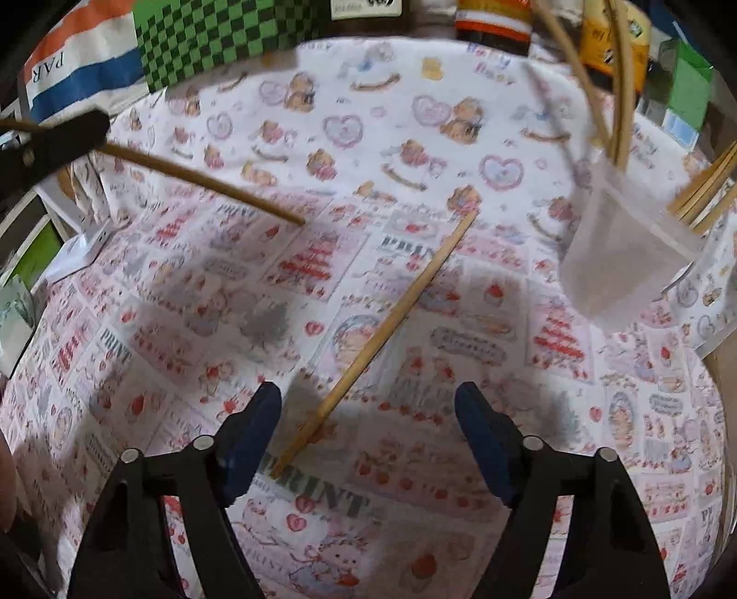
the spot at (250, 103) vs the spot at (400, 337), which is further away The spot at (250, 103).
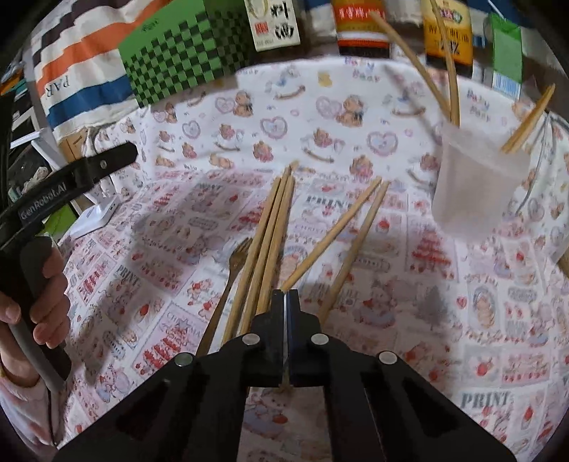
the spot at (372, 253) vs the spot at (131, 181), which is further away The spot at (131, 181).
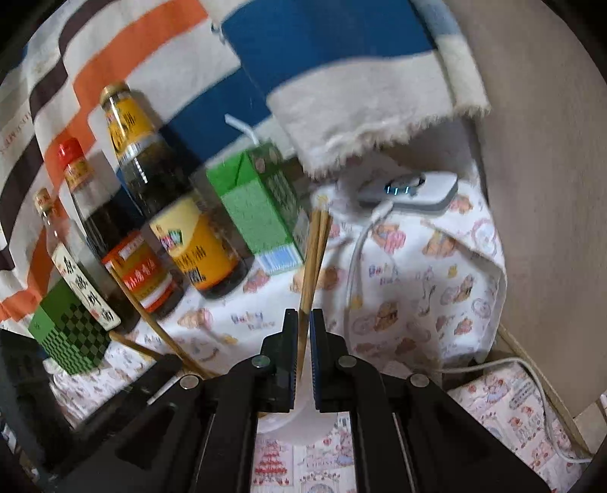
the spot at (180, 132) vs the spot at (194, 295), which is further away The spot at (194, 295).
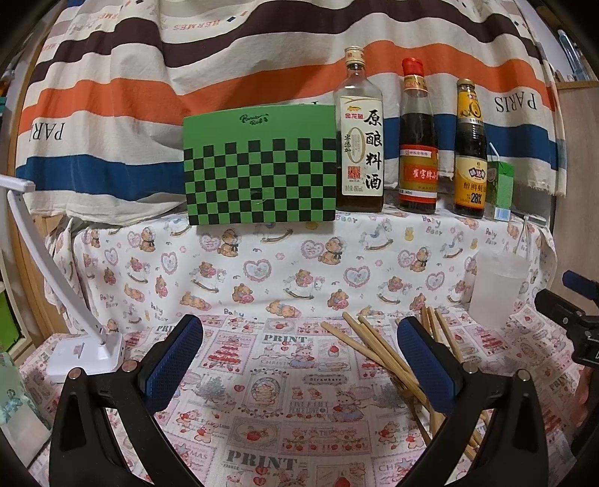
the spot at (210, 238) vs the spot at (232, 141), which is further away The spot at (210, 238).
